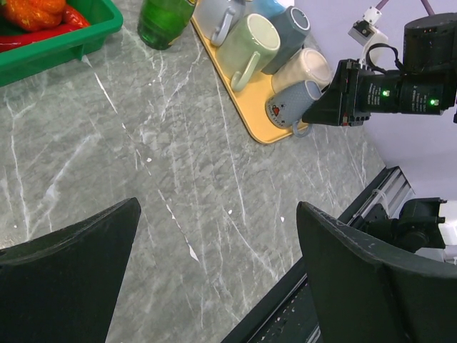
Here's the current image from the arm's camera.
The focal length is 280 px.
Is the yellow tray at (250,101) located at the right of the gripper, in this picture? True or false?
True
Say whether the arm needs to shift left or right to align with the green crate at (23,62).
left
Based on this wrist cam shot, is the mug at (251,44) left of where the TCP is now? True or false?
False
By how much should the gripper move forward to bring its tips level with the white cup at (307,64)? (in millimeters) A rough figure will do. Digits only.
399
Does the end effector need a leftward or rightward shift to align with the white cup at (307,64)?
right
